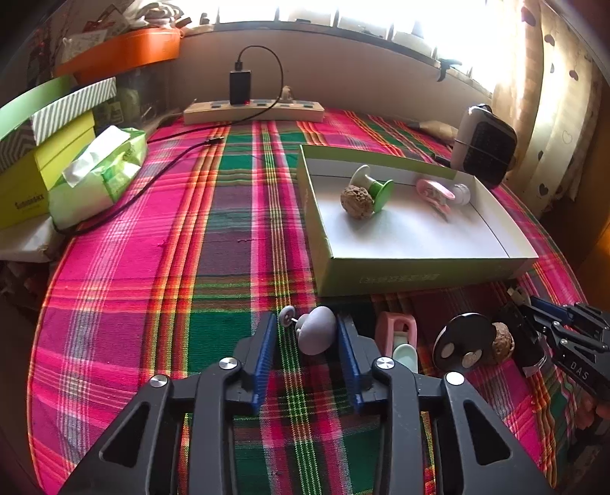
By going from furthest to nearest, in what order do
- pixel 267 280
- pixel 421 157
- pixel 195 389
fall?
pixel 421 157, pixel 267 280, pixel 195 389

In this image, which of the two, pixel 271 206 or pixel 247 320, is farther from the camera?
pixel 271 206

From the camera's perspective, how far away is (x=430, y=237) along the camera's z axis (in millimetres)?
196

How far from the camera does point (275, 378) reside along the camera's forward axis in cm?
11.0

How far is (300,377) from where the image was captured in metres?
0.112

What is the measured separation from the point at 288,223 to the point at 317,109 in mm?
301

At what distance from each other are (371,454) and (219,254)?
0.156 meters

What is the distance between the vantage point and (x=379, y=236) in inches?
7.32

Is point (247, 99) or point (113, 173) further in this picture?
point (247, 99)

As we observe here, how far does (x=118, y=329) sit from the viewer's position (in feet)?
0.354

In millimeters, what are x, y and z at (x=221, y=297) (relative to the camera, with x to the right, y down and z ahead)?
(-51, 23, 136)

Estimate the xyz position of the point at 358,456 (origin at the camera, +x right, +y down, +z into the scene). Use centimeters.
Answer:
(2.7, 9.9, 8.5)

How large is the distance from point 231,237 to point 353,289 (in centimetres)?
9.4

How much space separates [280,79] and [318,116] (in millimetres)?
196

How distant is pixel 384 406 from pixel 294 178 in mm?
212

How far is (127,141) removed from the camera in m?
0.194

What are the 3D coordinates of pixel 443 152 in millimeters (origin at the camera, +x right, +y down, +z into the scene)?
(302, -234, 410)

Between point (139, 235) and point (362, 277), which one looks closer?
point (362, 277)

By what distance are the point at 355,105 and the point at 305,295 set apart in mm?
551

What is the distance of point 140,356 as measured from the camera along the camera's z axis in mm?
102

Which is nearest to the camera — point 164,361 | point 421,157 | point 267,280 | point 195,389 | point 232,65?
point 195,389

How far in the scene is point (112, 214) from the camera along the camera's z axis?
0.165 meters

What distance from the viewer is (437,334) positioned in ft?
0.443
